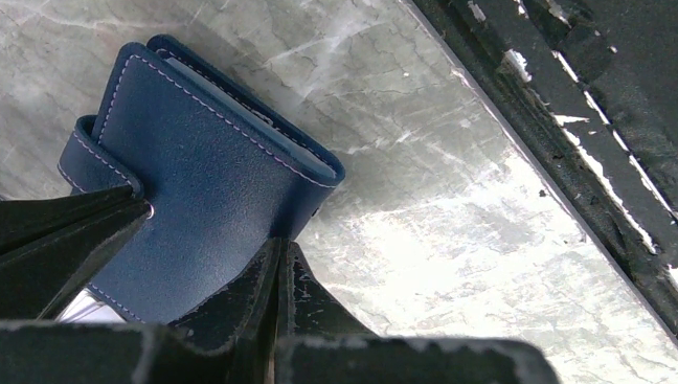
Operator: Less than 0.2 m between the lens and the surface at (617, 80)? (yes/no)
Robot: Yes.
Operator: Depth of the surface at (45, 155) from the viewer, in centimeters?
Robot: 17.2 cm.
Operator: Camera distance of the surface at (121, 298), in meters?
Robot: 0.170 m.
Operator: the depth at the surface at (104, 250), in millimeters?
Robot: 129 mm.
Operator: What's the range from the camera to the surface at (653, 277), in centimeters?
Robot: 14.6 cm.
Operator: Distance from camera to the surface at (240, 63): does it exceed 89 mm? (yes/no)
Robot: Yes.
